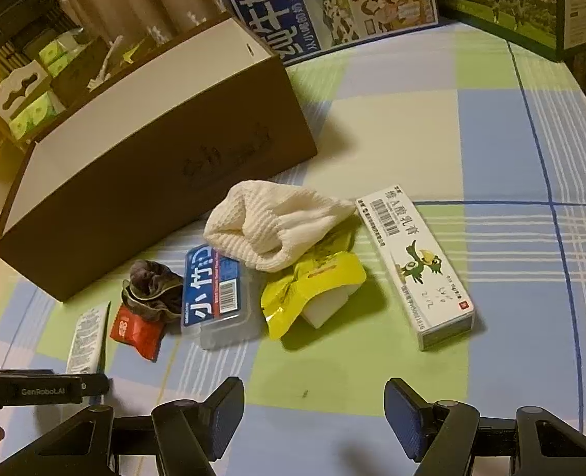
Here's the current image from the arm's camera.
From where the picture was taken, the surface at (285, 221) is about 27 centimetres away.
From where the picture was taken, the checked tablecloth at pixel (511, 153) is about 30 centimetres away.
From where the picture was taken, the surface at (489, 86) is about 37 centimetres away.
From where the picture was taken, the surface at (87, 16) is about 157 centimetres away.
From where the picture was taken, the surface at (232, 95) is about 31 centimetres away.
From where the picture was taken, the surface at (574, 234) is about 24 centimetres away.
